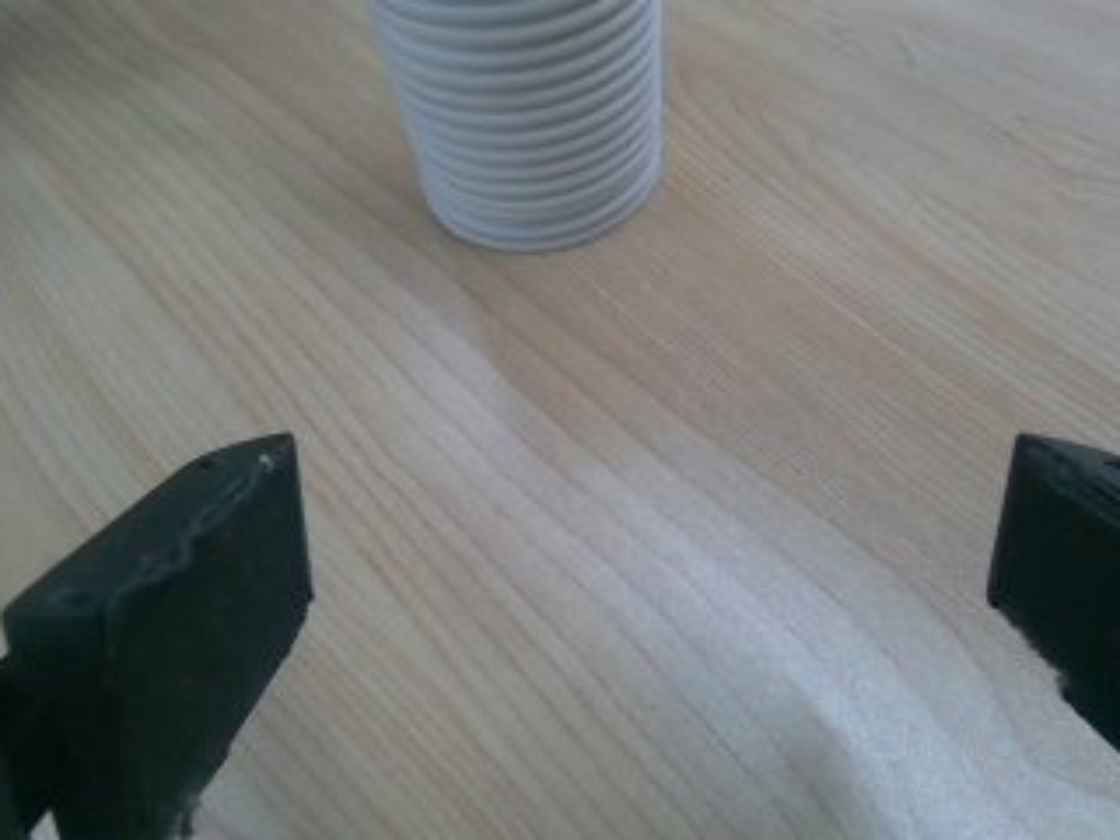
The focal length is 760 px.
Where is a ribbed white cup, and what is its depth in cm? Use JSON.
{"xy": [526, 78], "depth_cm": 16.9}
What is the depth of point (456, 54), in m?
0.17
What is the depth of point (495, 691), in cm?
15.4
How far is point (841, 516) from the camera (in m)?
0.17
